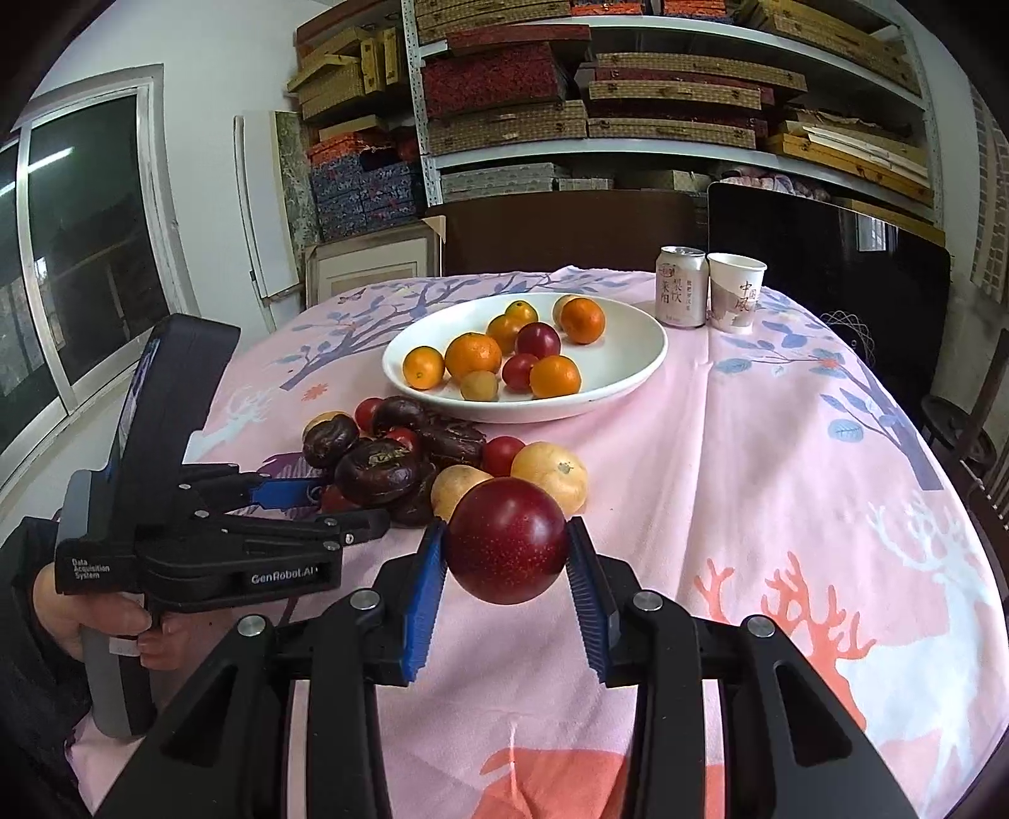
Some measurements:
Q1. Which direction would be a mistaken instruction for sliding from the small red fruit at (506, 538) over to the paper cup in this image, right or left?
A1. left

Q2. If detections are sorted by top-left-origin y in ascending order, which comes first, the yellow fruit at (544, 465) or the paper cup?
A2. the paper cup

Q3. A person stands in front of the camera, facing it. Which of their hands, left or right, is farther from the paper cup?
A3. right

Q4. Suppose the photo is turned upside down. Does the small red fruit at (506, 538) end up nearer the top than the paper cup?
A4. yes

